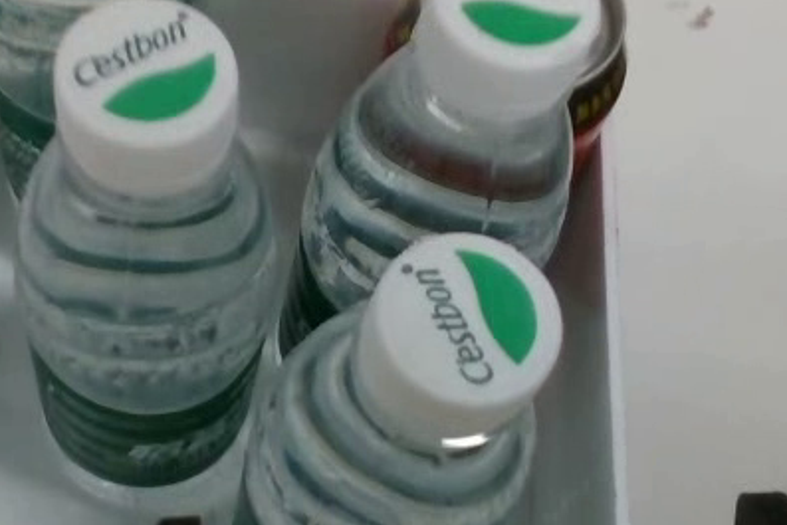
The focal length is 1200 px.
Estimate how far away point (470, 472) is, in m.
0.222
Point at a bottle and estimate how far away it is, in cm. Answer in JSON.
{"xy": [393, 440], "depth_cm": 21.2}
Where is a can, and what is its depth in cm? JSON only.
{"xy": [595, 94], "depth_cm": 30.8}
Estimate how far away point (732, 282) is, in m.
0.422
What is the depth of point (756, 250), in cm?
42.7
